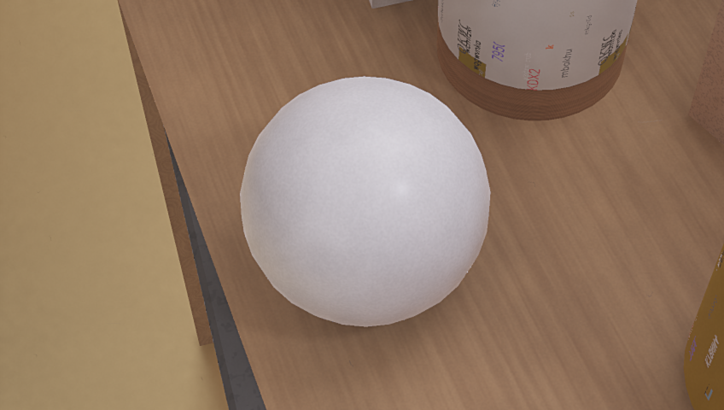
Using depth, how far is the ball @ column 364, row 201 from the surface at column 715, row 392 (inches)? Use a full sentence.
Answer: The estimated distance from the surface at column 715, row 392 to the ball @ column 364, row 201 is 4.0 inches.
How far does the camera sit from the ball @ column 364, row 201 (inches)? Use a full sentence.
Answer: From the viewpoint of this photo, the ball @ column 364, row 201 is 12.7 inches away.
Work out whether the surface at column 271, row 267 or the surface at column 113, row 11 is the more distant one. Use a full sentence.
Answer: Out of the surface at column 271, row 267 and the surface at column 113, row 11, the one further from the camera is the surface at column 113, row 11.
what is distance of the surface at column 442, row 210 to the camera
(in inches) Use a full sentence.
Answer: The surface at column 442, row 210 has a depth from the camera of 12.9 inches.
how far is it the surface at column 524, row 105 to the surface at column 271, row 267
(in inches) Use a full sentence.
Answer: A straight line from the surface at column 524, row 105 to the surface at column 271, row 267 would be 4.3 inches long.
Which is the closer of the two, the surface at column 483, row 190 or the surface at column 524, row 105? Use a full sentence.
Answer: Looking at the surface at column 483, row 190 and the surface at column 524, row 105, what sits nearer the lens is the surface at column 483, row 190.
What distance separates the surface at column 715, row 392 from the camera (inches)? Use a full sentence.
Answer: The range from the camera to the surface at column 715, row 392 is 13.0 inches.
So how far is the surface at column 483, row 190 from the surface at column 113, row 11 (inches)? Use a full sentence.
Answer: The Euclidean distance from the surface at column 483, row 190 to the surface at column 113, row 11 measures 50.9 inches.
